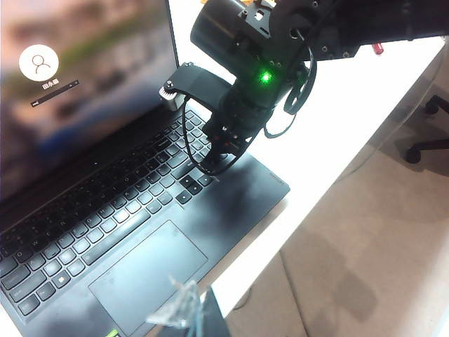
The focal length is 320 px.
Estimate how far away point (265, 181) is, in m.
0.468
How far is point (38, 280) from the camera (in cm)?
36.7
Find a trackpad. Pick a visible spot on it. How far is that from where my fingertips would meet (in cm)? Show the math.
Where the fingertips would meet: at (199, 297), depth ≈ 9.5 cm
Trackpad: at (144, 274), depth ≈ 38.1 cm
Forward = object depth - fingertip depth = 38.1 - 9.5 = 28.6 cm
Right of the fingertips ≈ -9.3 cm
Down from the fingertips ≈ 8.8 cm
Distance = sqrt(forward^2 + right^2 + down^2) = sqrt(28.6^2 + (-9.3)^2 + 8.8^2) = 31.3 cm
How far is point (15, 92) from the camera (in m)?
0.336
